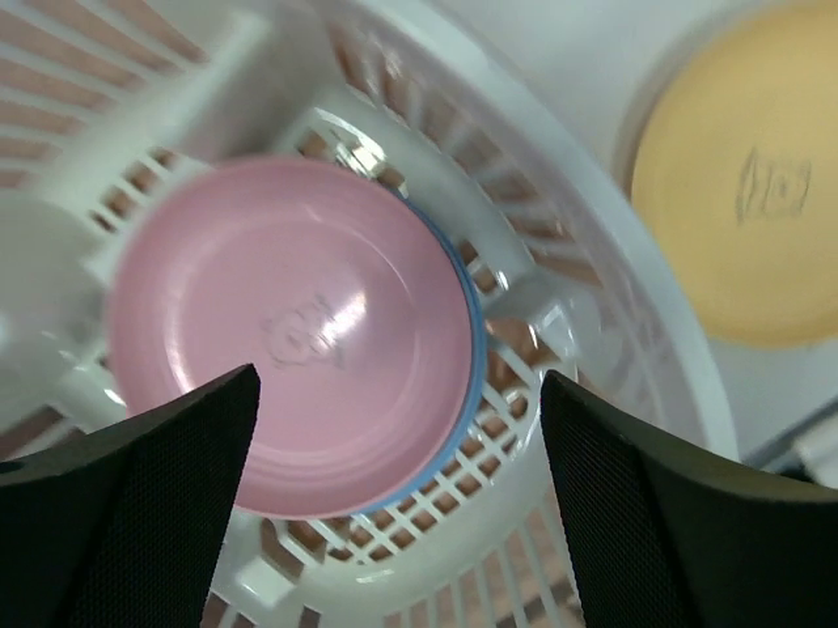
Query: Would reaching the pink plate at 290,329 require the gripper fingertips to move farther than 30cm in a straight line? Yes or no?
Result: no
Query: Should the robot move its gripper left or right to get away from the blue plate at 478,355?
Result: left
